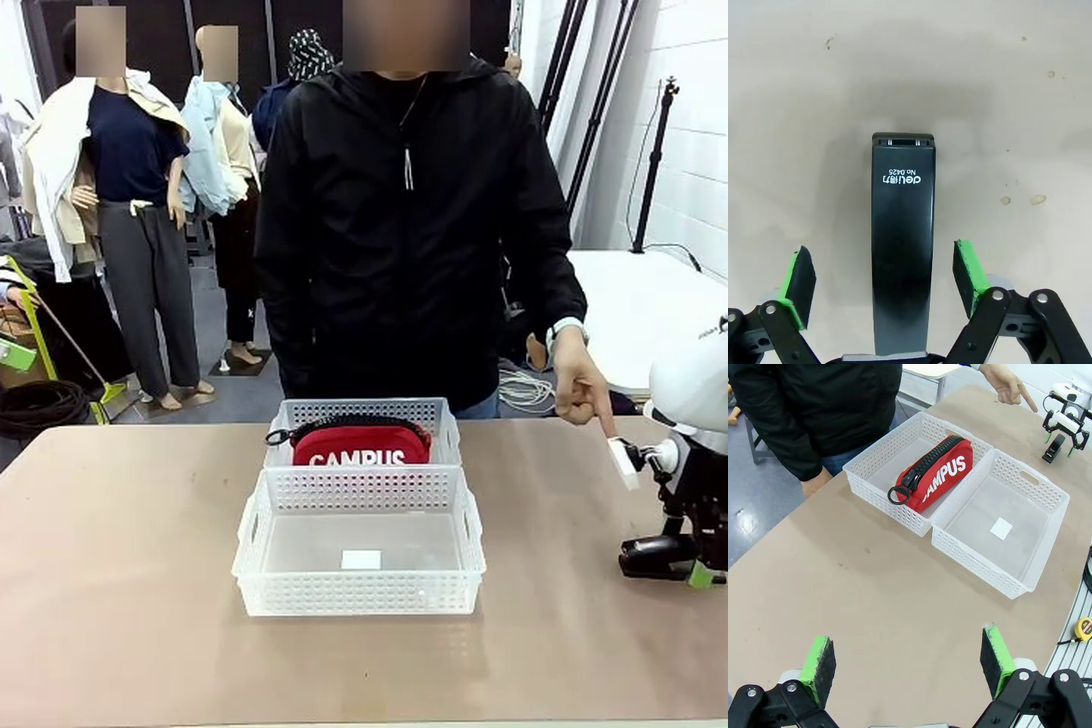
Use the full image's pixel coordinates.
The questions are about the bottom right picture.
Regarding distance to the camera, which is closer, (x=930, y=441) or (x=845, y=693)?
(x=845, y=693)

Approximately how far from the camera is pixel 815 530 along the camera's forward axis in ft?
1.731

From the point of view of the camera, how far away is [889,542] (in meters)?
0.530

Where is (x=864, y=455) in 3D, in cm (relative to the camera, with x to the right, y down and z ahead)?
(-9.3, -19.1, 55.4)

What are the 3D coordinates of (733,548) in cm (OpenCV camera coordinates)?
(-108.9, 1.4, 144.5)

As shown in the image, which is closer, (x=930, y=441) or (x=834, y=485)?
(x=834, y=485)

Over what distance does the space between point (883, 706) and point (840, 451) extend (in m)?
0.614

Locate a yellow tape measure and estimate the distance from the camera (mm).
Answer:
[1085,626], 586 mm

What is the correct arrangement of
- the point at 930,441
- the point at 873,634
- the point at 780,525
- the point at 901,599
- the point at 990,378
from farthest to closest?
the point at 930,441, the point at 990,378, the point at 780,525, the point at 901,599, the point at 873,634

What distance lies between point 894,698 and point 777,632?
8.89 inches

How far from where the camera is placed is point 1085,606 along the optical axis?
2.151ft

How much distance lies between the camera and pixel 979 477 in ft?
1.967

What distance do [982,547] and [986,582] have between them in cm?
7.6

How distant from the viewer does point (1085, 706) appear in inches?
2.92

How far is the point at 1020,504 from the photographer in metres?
0.614

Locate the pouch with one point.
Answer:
(938, 477)

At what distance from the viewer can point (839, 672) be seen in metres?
0.399

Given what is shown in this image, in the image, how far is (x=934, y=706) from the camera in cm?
38.6

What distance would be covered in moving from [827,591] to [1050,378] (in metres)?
1.963
